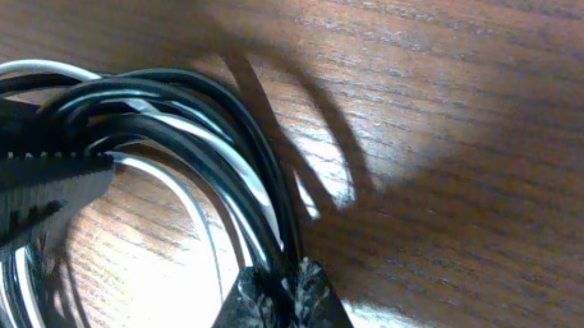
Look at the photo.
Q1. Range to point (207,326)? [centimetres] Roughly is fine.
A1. 12 centimetres

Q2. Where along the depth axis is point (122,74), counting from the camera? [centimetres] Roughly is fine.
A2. 11 centimetres

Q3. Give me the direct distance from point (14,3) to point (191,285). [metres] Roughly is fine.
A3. 0.11 metres

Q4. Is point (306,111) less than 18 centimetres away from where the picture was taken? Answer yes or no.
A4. Yes

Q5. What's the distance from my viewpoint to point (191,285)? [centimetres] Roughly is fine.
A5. 12 centimetres

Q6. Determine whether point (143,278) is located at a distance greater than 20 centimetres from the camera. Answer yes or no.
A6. No

